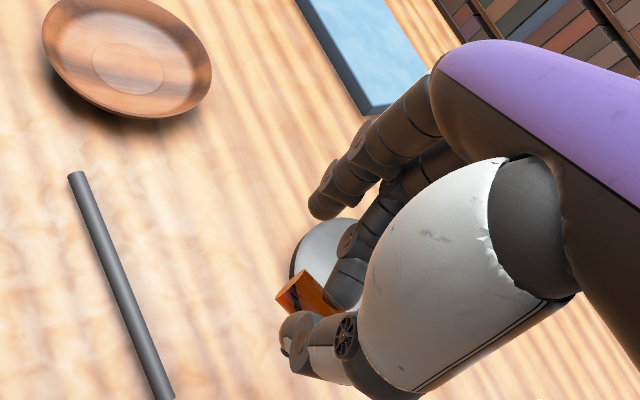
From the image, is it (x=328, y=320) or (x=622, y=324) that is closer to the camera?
(x=622, y=324)

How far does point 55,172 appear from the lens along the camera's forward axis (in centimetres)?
46.3

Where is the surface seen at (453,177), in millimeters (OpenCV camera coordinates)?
(39, -7, 138)

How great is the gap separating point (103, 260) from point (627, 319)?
0.429m

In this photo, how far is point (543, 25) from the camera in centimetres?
223.5

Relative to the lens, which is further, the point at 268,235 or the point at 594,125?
the point at 268,235

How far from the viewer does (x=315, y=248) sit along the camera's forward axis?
554 mm

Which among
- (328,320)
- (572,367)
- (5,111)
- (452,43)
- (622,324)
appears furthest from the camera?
(452,43)

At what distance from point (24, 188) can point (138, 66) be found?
0.656 feet

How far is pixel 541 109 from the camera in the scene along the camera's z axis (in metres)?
0.129

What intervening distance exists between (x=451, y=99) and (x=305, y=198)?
0.439 meters

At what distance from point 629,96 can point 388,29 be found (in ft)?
2.597

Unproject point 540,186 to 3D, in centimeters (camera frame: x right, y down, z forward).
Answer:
(5.5, -0.3, 11.9)

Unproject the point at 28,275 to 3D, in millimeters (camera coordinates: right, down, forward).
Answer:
(-250, 65, 410)

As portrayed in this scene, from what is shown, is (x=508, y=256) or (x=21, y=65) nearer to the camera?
(x=508, y=256)

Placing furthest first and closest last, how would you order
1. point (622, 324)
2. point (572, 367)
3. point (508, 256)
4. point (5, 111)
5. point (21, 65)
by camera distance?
1. point (572, 367)
2. point (21, 65)
3. point (5, 111)
4. point (508, 256)
5. point (622, 324)

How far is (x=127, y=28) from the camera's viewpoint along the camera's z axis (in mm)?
577

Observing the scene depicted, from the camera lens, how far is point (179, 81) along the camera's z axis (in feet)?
1.900

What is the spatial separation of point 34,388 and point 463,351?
1.208 ft

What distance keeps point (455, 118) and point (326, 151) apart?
0.499 m

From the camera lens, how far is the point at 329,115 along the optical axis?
0.708m

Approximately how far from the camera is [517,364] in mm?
661

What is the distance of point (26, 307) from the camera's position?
1.307 feet
